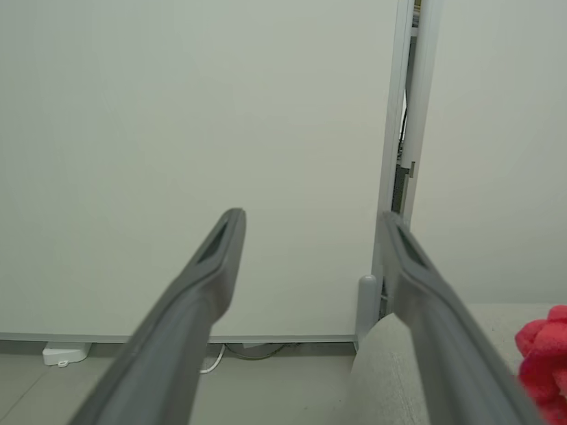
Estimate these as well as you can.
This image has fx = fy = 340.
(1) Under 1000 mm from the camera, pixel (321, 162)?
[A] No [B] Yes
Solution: B
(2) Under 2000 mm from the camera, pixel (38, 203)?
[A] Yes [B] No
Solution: A
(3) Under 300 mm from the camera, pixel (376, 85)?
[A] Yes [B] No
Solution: B
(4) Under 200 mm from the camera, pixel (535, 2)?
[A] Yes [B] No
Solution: B
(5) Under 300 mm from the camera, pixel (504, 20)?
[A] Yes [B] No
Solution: B
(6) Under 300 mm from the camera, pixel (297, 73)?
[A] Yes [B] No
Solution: B
